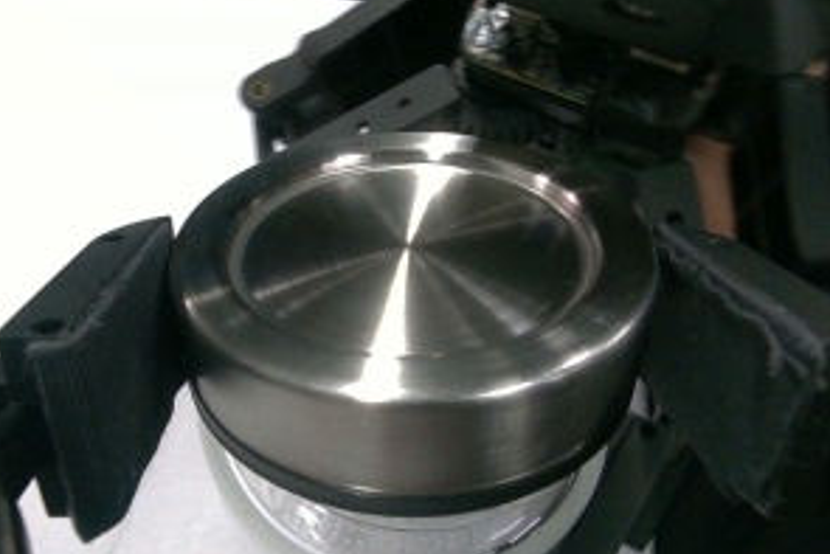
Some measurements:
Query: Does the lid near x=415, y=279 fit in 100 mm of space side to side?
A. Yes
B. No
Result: A
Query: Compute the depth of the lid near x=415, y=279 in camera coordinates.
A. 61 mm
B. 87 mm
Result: B
